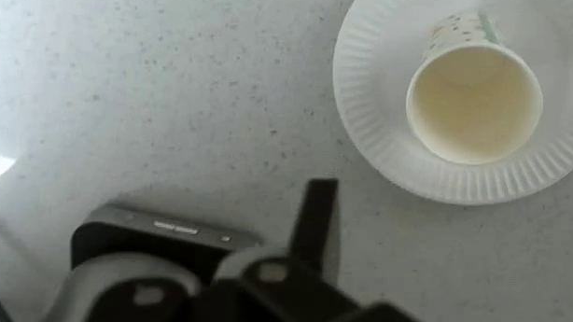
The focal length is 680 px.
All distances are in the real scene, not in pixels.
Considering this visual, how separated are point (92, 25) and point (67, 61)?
4.2 centimetres

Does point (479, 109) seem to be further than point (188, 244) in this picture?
No

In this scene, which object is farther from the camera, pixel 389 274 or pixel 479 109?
pixel 389 274

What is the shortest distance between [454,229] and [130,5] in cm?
33.3

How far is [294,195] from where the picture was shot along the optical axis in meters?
0.62

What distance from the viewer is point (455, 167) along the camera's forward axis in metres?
0.56

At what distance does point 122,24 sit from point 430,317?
389 mm

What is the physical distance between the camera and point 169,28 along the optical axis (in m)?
0.56

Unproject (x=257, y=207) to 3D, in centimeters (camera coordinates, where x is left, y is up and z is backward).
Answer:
(2.5, -4.2, -63.3)

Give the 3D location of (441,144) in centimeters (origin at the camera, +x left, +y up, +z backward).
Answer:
(-11.1, 1.2, -48.1)

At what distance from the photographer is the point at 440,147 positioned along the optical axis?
48.0cm

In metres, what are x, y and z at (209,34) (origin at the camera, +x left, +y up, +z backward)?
(0.059, 0.101, -0.554)

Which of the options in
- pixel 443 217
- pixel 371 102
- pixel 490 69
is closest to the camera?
pixel 490 69

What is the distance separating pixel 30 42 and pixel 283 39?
0.21 meters

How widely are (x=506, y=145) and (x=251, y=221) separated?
269mm

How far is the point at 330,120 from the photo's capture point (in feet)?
1.88

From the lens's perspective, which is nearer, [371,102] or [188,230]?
[371,102]

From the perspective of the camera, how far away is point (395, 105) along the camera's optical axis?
54.6 cm

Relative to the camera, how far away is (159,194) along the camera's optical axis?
25.42 inches

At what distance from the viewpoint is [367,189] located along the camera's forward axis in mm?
603

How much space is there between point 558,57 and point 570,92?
0.03 m

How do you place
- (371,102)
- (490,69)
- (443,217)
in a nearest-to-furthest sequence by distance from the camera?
1. (490,69)
2. (371,102)
3. (443,217)

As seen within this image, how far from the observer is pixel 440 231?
2.009ft
